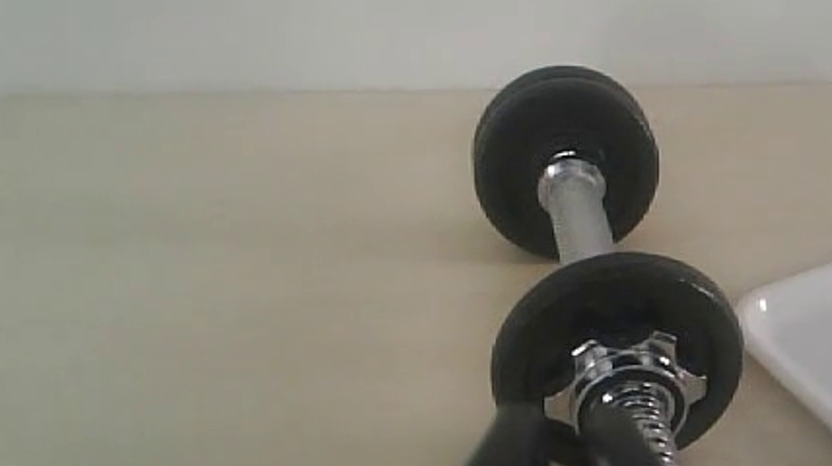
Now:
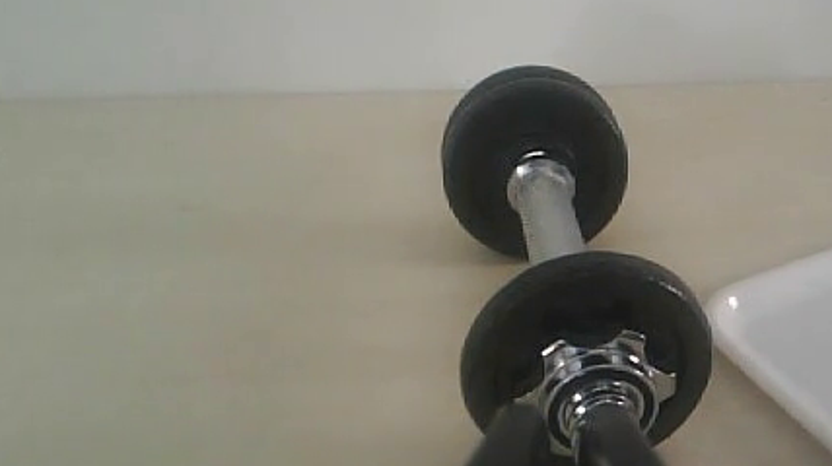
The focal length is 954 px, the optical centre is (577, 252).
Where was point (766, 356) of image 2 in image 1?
[796, 360]
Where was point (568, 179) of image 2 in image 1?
[599, 179]
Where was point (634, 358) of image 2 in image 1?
[665, 359]
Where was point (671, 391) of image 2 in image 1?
[701, 393]
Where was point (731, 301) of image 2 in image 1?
[762, 304]
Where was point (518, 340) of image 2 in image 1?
[548, 340]
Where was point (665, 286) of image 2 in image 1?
[697, 288]
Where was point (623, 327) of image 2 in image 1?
[654, 328]
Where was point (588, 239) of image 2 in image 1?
[618, 240]
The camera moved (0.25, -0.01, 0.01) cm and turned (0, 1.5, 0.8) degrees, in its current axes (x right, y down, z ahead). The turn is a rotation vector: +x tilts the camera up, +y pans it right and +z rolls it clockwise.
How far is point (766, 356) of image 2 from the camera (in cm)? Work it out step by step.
Same point in image 1: (796, 360)
Lens distortion: small
Corrected for the turn = (796, 360) rotated by (0, -1.5, -0.8) degrees = (771, 357)
Shift in x = 771 - 766 = 5 px, too small to triangulate
Estimated depth ≈ 42.6 cm
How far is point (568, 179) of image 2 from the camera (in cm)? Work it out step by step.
Same point in image 1: (599, 179)
Lens distortion: small
Corrected for the turn = (599, 179) rotated by (0, -1.5, -0.8) degrees = (573, 179)
Shift in x = 573 - 568 = 5 px, too small to triangulate
Estimated depth ≈ 46.4 cm
